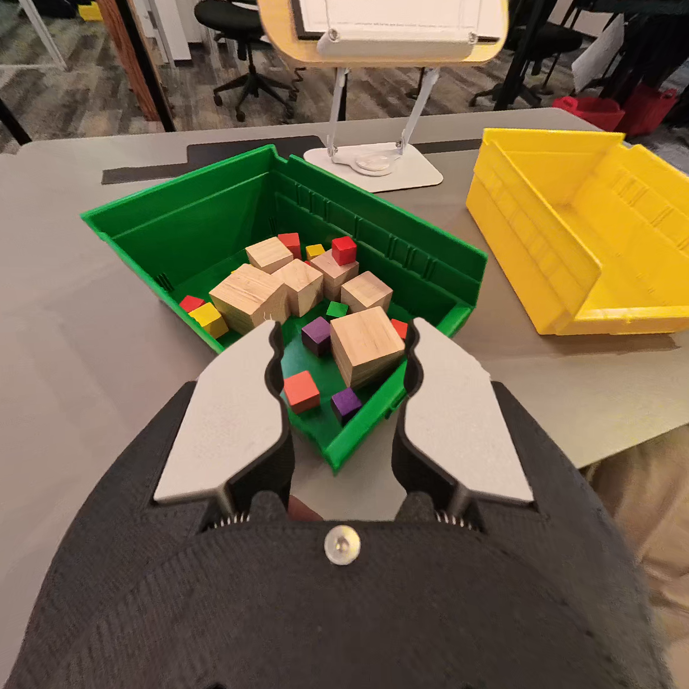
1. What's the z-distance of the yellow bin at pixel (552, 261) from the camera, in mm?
About 295 mm.
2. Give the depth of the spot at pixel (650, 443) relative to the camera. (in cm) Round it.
Around 30 cm.
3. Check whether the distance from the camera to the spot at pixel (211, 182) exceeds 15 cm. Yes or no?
Yes.
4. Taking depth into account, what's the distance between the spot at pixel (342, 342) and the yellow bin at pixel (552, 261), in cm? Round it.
I'd say 23 cm.
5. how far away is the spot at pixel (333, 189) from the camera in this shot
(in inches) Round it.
It's 12 in away.
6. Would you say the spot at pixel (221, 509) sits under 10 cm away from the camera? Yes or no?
Yes.
